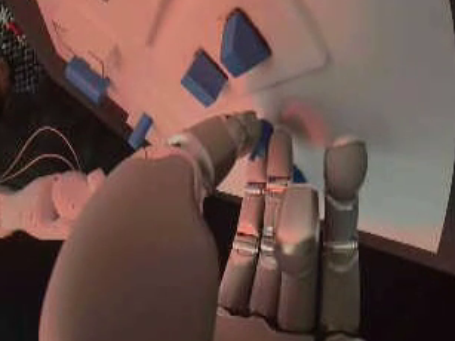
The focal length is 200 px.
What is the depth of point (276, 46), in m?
0.080
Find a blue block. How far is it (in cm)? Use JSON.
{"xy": [242, 45], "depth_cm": 7.6}
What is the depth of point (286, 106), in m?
0.112
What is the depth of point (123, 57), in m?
0.167
